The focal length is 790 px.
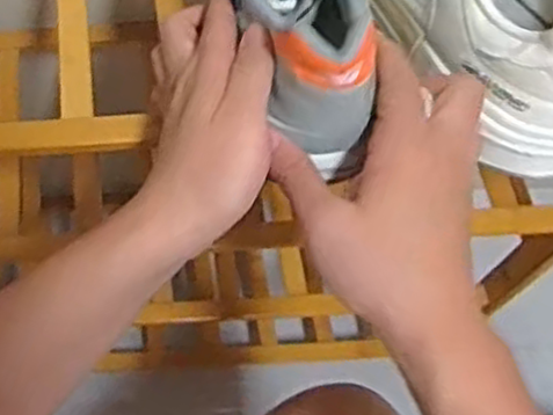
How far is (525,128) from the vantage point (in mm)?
484

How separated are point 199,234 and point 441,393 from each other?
5.01 inches

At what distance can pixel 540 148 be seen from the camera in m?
0.493

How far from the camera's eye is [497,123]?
487mm

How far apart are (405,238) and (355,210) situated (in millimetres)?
26

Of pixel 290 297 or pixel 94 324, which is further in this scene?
pixel 290 297

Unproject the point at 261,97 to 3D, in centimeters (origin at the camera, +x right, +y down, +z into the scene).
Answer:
(-0.9, -5.6, 41.4)

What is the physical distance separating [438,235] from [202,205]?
0.377ft

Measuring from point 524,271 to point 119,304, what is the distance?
1.773ft

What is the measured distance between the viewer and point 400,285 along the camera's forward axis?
0.411 meters

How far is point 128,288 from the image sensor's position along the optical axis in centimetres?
40.7

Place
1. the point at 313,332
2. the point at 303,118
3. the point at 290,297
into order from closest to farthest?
the point at 303,118, the point at 290,297, the point at 313,332

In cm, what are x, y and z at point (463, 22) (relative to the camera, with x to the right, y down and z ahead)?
(10.0, -10.6, 48.0)

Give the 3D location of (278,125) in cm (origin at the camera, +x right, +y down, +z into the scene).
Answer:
(-0.1, -4.5, 44.9)

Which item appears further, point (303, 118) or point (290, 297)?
point (290, 297)

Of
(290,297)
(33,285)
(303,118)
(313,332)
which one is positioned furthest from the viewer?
(313,332)

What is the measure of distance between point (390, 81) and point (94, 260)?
18.8 centimetres

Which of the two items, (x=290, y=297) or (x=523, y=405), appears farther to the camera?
(x=290, y=297)

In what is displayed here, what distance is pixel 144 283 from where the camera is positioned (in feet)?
1.337

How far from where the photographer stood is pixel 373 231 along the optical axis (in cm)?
41.9

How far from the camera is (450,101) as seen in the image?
0.461 m

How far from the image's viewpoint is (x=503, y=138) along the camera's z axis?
0.488 meters
